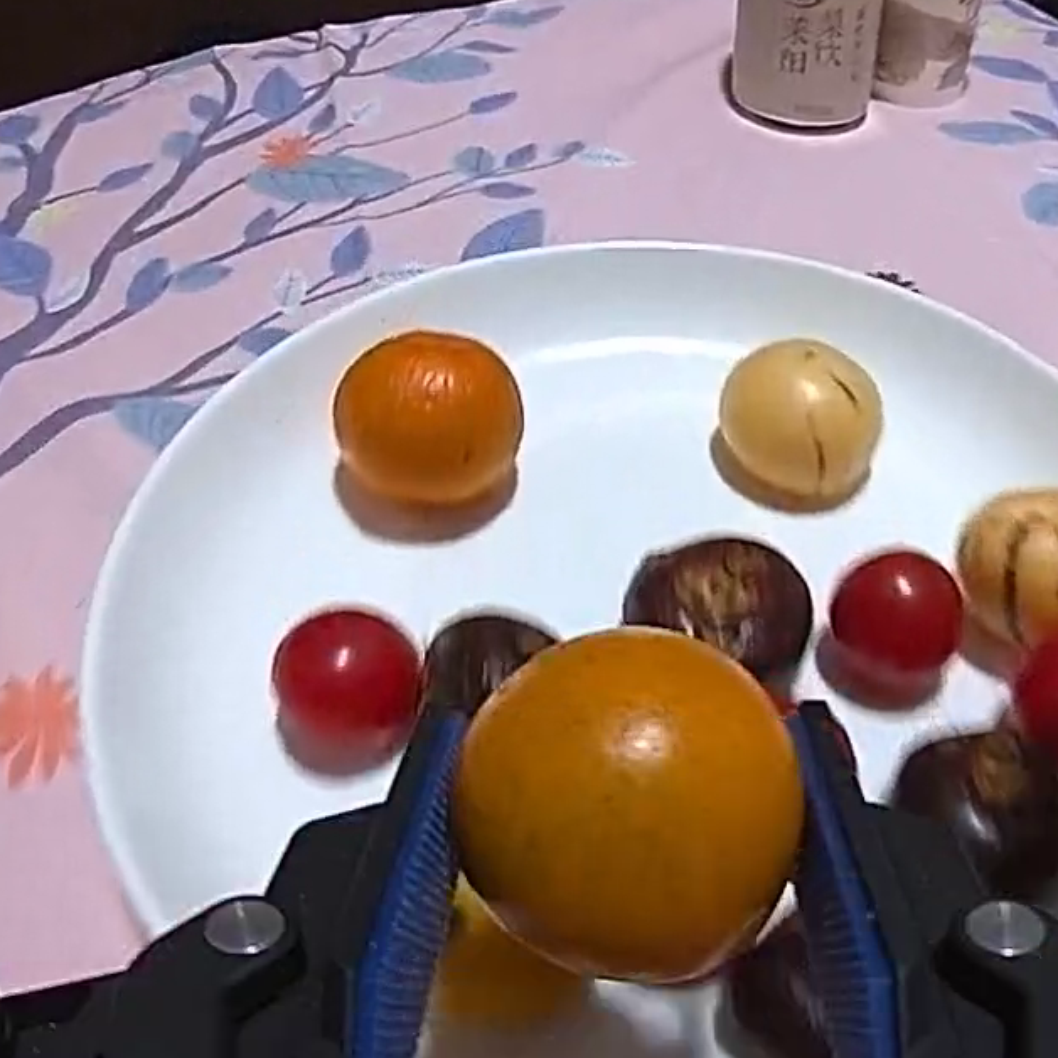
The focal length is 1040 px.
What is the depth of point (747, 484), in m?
0.276
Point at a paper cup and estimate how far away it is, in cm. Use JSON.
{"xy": [935, 10], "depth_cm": 43.3}
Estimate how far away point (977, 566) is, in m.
0.224
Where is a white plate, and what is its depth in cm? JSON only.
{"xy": [637, 314], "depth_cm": 30.7}
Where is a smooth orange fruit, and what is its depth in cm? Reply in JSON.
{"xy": [632, 806], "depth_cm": 9.3}
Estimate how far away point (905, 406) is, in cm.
29.0
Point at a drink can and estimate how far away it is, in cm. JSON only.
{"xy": [809, 22], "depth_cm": 40.9}
